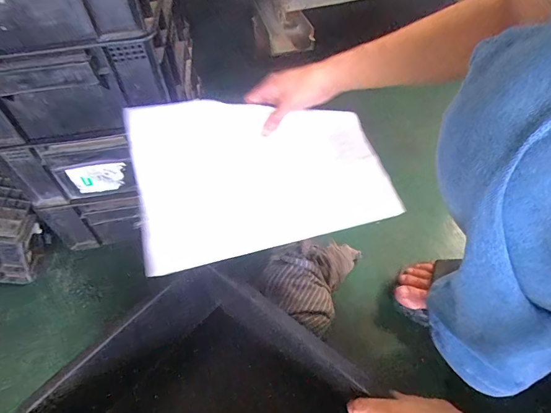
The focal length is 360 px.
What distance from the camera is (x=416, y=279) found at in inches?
18.88

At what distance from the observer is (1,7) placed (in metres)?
0.33

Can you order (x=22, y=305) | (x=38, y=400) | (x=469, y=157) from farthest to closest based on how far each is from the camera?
(x=22, y=305), (x=38, y=400), (x=469, y=157)

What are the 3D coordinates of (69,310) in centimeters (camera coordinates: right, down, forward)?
(-30.9, 15.7, 53.7)

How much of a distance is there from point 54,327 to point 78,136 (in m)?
0.28

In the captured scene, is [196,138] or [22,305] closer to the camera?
[196,138]

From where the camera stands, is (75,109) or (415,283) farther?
(415,283)

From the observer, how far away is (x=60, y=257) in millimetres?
588

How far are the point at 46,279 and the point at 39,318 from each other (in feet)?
0.21

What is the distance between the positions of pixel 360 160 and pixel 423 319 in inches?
8.93

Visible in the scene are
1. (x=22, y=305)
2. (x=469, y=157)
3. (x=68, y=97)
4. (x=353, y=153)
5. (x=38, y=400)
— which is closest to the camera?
(x=469, y=157)

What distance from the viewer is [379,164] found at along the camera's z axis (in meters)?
0.47

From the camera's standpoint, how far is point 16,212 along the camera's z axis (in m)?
0.51

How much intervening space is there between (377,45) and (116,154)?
0.34 meters

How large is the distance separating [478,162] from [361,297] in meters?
0.39

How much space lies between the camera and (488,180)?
15.6 cm

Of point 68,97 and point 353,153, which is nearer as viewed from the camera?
point 68,97

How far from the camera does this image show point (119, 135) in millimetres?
447

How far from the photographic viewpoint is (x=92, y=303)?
0.54m

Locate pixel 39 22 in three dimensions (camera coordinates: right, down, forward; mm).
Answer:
(-229, -179, 348)

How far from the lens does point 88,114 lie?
1.387 ft

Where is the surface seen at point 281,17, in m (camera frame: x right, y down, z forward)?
(0.014, -0.456, 0.857)

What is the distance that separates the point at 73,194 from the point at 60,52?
0.21 m
